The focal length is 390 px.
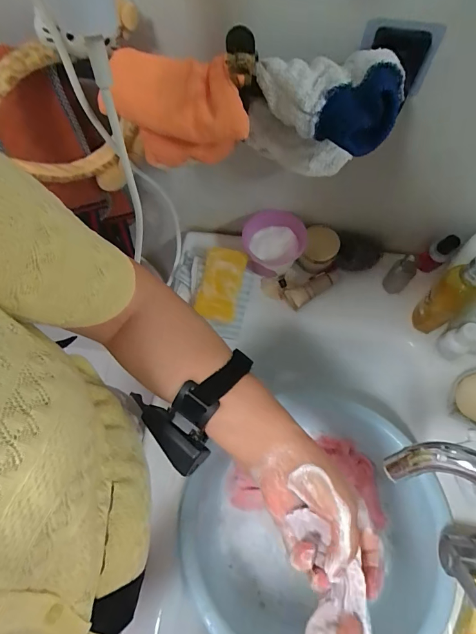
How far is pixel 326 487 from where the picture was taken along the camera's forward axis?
0.990 ft

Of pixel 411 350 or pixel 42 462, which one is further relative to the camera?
pixel 411 350

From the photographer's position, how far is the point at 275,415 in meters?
0.331

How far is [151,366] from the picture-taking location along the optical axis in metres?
0.337

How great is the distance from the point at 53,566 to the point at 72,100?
0.390 metres

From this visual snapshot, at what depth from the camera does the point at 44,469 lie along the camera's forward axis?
0.224 m

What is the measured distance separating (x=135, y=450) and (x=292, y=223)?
36.1 cm

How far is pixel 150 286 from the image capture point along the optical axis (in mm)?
338

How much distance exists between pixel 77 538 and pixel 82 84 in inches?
14.57

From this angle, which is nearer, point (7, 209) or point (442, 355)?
point (7, 209)

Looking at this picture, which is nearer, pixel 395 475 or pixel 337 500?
pixel 337 500

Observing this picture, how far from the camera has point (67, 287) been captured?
25.7 centimetres

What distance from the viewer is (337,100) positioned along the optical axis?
299 millimetres

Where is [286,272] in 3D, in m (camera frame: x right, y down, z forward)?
(0.071, -0.065, 0.571)

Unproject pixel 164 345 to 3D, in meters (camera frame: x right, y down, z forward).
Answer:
(-0.062, 0.024, 0.330)

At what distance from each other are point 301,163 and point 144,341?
0.748ft

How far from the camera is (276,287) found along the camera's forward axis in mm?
581

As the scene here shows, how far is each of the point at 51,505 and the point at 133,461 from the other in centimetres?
18.7

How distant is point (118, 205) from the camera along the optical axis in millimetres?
546

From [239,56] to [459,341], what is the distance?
41.9 cm

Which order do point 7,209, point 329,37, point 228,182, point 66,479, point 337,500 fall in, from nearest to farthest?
point 7,209 < point 66,479 < point 337,500 < point 329,37 < point 228,182

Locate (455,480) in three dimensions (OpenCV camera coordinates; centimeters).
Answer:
(26.9, 20.3, 48.1)

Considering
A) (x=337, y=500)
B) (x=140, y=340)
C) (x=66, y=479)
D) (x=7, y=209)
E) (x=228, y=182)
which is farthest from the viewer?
(x=228, y=182)
